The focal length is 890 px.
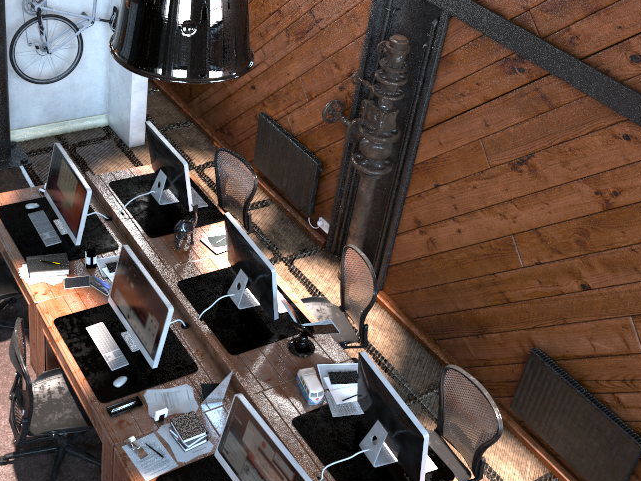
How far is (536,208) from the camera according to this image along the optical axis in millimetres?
6175

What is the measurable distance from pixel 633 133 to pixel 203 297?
3.14 m

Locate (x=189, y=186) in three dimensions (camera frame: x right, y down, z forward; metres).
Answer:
(-1.03, -0.43, 6.97)

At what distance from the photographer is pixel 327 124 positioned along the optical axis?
7.94 metres

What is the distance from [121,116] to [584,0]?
5.37 metres

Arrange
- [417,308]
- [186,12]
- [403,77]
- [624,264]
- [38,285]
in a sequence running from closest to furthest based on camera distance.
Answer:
1. [186,12]
2. [624,264]
3. [38,285]
4. [403,77]
5. [417,308]

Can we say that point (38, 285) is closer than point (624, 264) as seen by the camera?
No

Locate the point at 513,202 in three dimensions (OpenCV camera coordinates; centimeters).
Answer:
(138, -27, 633)

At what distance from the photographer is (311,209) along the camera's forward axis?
27.5ft

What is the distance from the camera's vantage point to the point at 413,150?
7.02 m

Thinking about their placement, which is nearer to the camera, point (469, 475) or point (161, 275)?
point (469, 475)

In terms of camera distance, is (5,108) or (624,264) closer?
(624,264)

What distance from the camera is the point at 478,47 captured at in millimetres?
6226

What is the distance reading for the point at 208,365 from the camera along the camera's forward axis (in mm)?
5920

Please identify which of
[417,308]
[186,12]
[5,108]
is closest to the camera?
[186,12]

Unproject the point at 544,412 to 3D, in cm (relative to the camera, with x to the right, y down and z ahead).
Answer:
(162, 124, 650)

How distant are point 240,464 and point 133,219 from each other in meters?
2.70

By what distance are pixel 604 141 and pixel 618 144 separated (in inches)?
4.1

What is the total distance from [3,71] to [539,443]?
571cm

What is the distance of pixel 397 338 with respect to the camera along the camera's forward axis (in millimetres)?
7545

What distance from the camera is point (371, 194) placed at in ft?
24.6

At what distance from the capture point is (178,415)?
5.54m

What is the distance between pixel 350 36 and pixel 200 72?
196 inches
